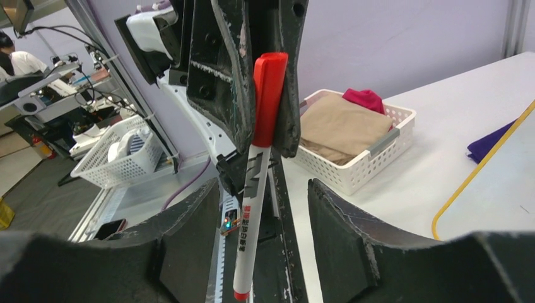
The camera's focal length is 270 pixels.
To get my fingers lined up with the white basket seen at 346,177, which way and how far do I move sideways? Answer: right 14.8 cm
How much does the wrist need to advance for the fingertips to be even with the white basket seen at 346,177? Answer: 19.7 cm
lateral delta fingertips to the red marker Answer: right 0.3 cm
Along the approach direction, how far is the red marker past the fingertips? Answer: 2.1 cm
